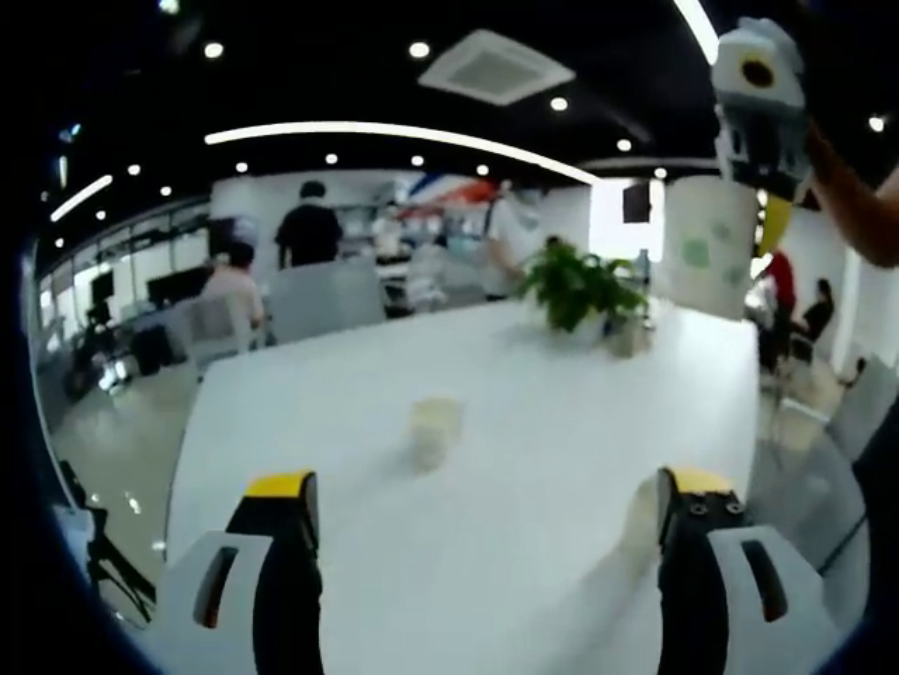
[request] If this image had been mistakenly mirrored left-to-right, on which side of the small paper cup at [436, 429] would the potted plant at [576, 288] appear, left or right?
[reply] Left.
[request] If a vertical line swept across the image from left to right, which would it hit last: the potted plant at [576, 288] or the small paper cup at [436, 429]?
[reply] The potted plant.
